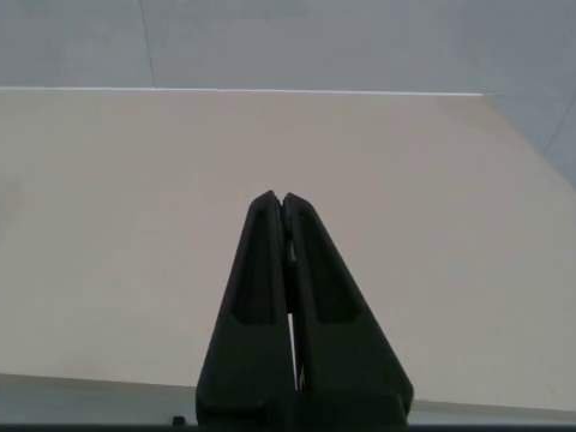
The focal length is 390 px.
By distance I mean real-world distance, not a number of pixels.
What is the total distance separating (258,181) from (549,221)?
313 millimetres

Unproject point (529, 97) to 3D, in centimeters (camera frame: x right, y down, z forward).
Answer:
(42.4, -20.9, 72.8)

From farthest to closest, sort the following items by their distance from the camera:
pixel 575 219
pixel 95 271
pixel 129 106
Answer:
pixel 129 106, pixel 575 219, pixel 95 271

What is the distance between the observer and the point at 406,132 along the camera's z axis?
1.792 ft

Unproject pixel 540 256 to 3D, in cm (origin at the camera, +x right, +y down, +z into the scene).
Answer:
(24.4, 3.9, 40.2)

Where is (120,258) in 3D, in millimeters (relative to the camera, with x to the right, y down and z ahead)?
(-162, 41, 364)

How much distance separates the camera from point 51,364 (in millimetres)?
289

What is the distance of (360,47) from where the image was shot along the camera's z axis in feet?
2.215

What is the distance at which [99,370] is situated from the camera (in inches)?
11.34

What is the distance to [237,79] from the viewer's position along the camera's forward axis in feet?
2.339

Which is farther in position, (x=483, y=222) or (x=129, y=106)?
(x=129, y=106)

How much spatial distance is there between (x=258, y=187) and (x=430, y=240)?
0.621 ft

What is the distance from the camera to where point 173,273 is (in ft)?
1.169

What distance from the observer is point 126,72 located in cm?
70.5

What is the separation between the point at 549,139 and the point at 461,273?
1.825 feet

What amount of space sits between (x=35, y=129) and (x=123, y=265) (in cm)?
30.9

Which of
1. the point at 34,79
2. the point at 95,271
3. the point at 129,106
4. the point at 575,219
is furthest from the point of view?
the point at 34,79

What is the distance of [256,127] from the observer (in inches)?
21.16

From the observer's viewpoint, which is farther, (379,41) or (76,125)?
(379,41)

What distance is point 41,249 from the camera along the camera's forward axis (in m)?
0.367

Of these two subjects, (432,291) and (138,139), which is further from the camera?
(138,139)

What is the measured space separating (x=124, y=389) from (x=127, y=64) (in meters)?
0.614

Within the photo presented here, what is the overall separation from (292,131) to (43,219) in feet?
1.054
